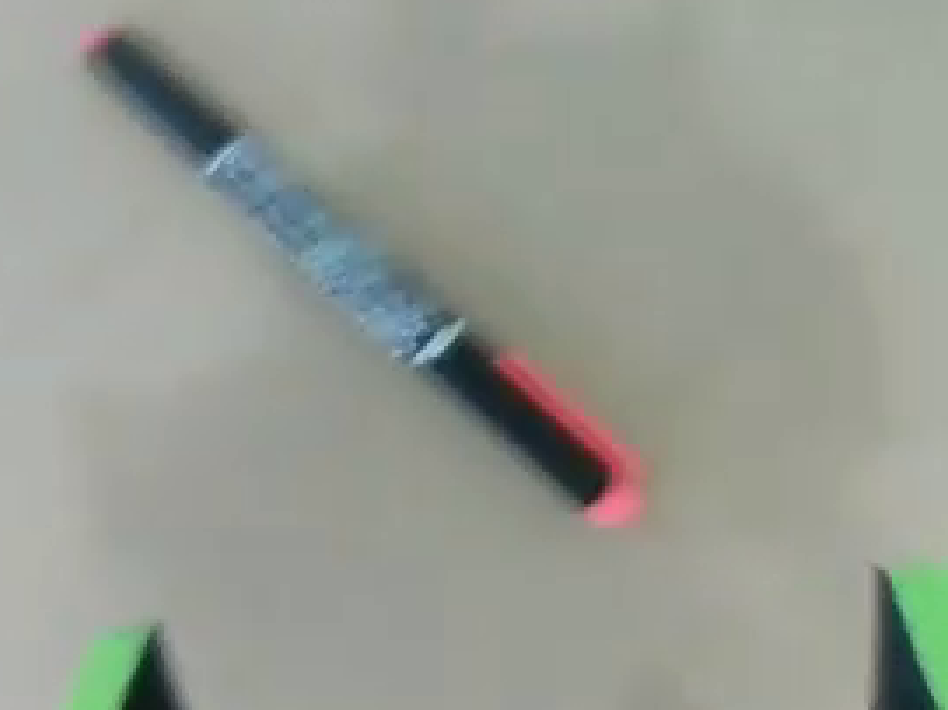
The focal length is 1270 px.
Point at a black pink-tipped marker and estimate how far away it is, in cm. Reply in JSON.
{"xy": [334, 257], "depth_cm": 23.4}
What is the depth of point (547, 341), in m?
0.24
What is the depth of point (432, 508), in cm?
24.9
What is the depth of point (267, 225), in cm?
23.4
